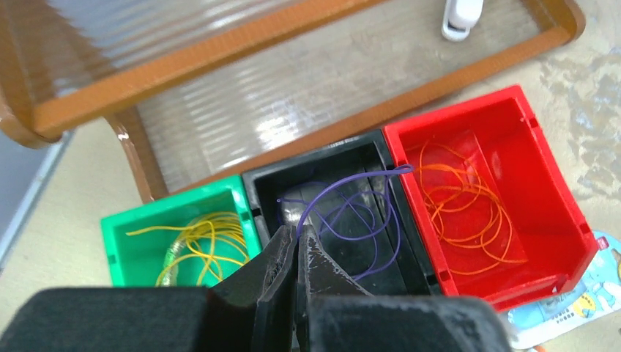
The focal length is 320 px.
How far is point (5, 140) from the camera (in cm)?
33.0
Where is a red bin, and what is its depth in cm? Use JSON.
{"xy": [545, 193], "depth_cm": 25.5}
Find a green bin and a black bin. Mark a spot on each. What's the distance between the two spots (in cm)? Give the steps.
Green bin: at (176, 207), depth ≈ 25.5 cm
Black bin: at (315, 157), depth ≈ 25.4 cm
Difference across the image ≈ 12.0 cm
Depth difference = 25.5 - 25.4 = 0.1 cm
Total distance = √(difference across the image² + depth difference²) = √(12.0² + 0.1²) = 12.0 cm
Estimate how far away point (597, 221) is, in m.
0.329
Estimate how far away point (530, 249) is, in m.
0.294
